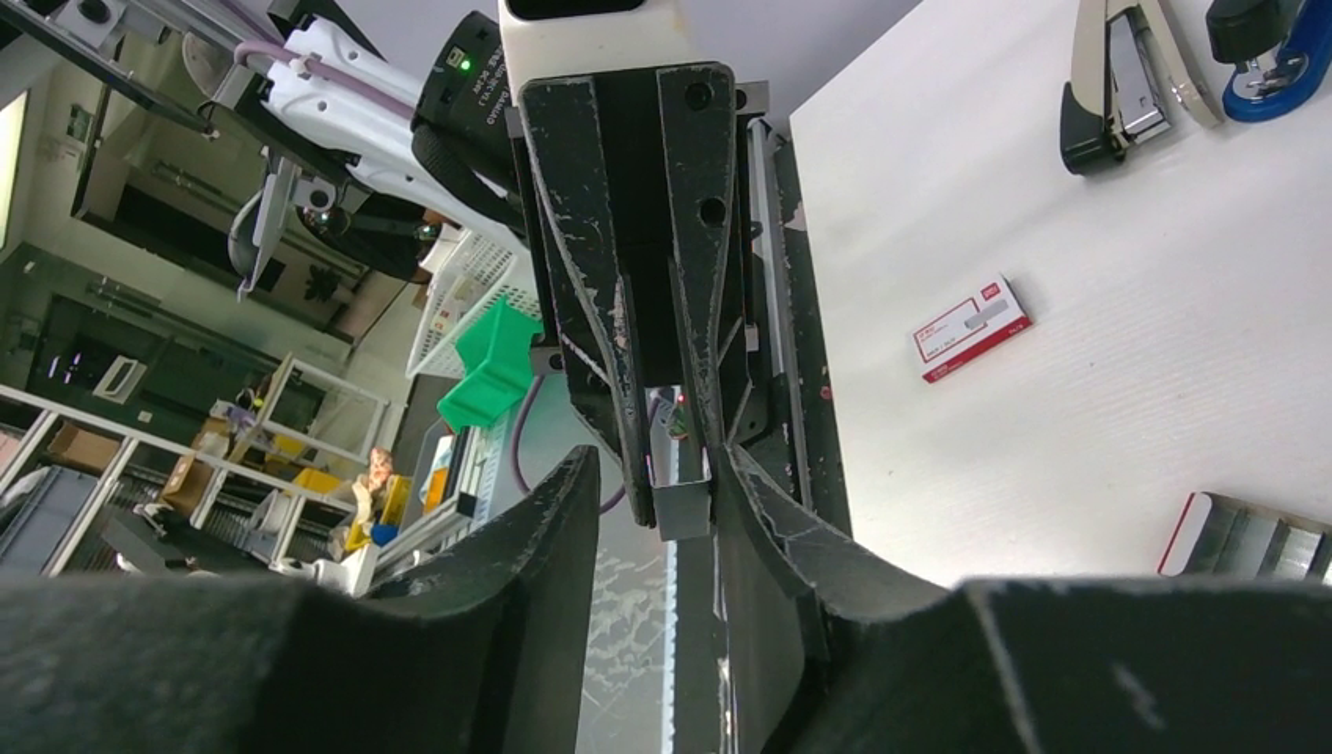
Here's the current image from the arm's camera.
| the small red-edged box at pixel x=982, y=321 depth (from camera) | 401 millimetres |
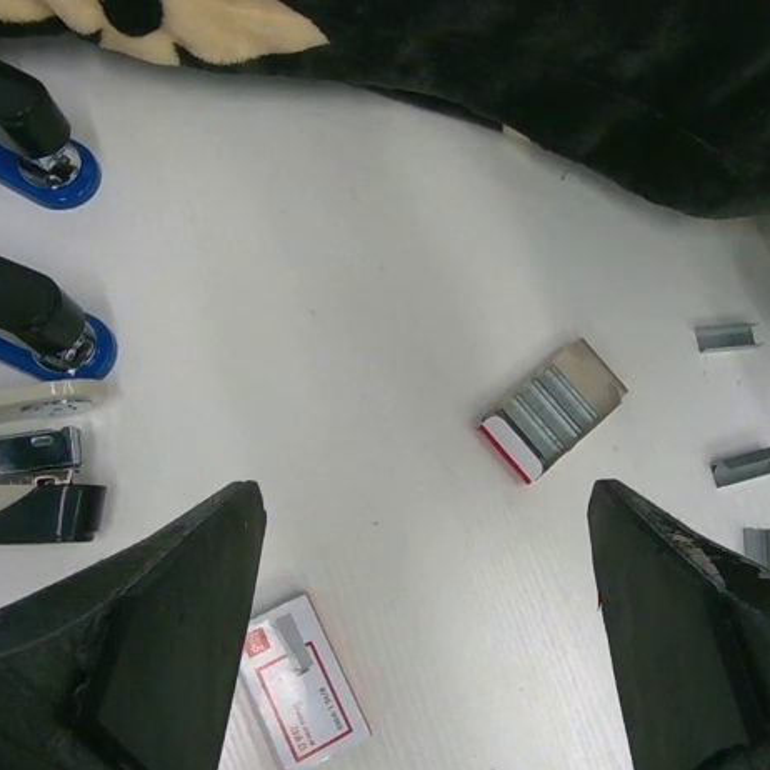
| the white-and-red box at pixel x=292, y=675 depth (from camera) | 310 millimetres |
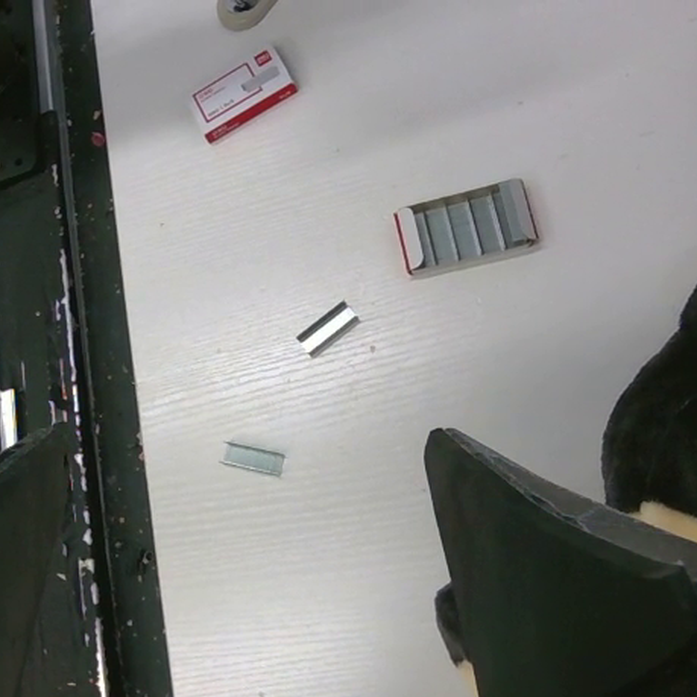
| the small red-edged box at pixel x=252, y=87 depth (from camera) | 431 millimetres |
